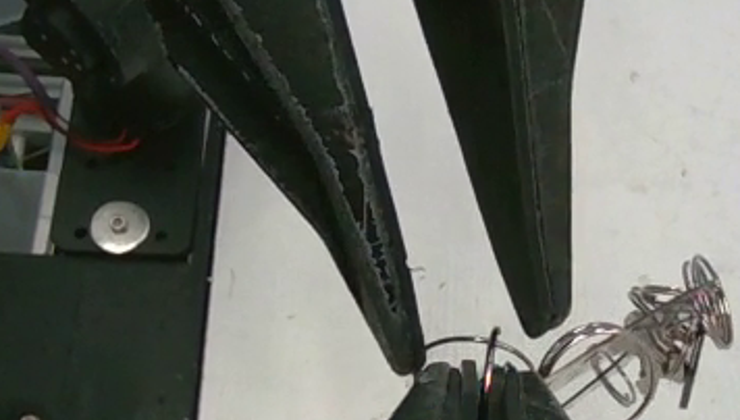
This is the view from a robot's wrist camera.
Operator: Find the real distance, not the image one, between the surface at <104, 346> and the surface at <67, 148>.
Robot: About 11.2 cm
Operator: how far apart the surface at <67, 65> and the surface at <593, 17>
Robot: About 31.7 cm
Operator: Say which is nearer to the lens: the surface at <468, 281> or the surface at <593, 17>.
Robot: The surface at <468, 281>
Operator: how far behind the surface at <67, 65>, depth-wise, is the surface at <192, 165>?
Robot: About 6.8 cm
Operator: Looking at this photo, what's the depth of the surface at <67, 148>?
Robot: About 50.8 cm
